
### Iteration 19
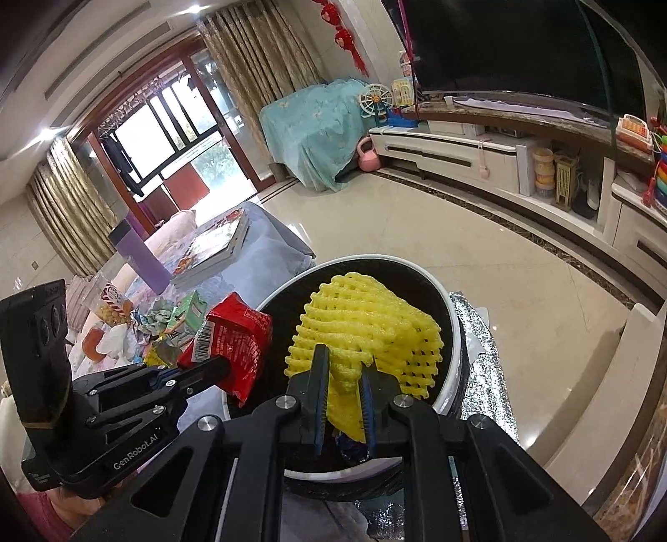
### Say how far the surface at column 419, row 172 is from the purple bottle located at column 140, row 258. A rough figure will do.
~135 centimetres

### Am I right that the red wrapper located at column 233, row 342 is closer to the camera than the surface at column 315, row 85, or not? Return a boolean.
True


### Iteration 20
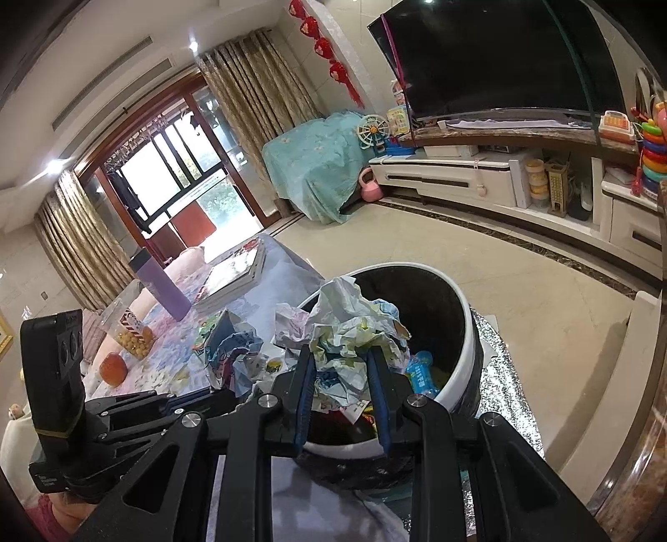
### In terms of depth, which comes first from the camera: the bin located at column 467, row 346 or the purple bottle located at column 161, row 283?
The bin

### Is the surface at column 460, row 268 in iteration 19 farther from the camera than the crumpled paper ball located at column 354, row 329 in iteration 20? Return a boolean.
True

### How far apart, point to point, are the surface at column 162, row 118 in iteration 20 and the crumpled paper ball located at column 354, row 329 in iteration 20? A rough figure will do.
~345 centimetres

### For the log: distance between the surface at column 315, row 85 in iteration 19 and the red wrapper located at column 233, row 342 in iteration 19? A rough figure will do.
~241 centimetres

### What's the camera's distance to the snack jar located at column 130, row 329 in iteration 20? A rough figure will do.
~45 centimetres

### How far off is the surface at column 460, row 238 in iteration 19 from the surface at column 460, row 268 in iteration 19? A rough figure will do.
~16 centimetres

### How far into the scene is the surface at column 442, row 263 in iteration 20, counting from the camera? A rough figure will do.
~98 centimetres

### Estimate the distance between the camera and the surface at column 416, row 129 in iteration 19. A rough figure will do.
~113 centimetres

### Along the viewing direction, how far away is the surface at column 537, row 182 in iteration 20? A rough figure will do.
~67 centimetres

